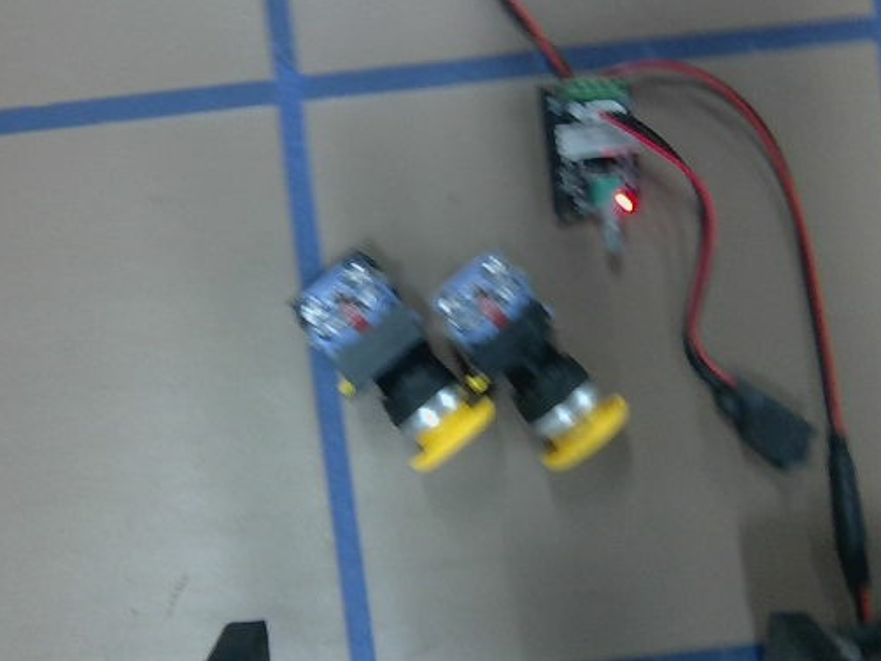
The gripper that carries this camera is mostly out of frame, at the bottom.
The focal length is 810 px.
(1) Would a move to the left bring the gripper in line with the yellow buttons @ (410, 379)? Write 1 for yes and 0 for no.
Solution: 1
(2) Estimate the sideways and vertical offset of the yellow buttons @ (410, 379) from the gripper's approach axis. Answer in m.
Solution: 0.027 m to the left; 0.029 m up
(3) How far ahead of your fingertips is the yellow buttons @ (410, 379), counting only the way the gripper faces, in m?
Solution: about 0.136 m
